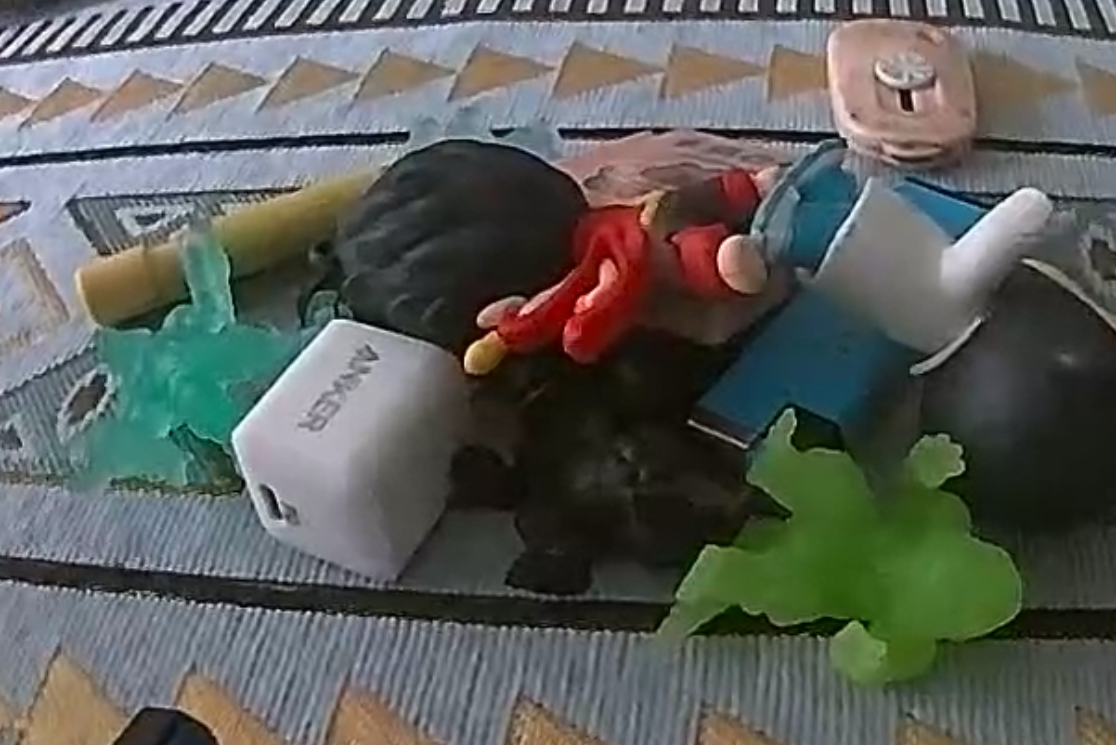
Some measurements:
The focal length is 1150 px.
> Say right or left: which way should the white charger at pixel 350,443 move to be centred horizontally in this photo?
right
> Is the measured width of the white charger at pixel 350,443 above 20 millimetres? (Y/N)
Y
